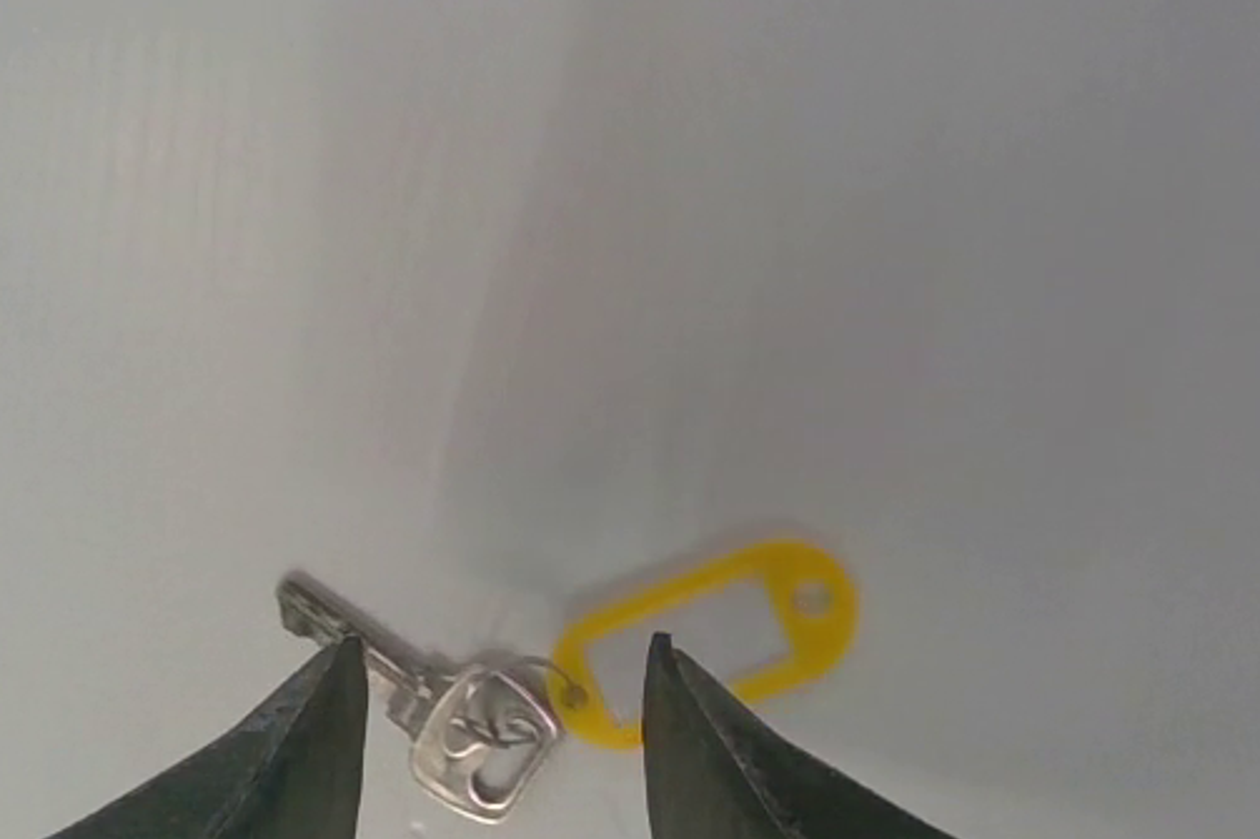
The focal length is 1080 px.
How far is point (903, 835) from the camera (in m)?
0.086
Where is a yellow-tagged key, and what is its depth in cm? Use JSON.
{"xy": [757, 612], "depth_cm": 16.9}
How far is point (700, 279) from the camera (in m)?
0.168
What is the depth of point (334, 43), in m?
0.177
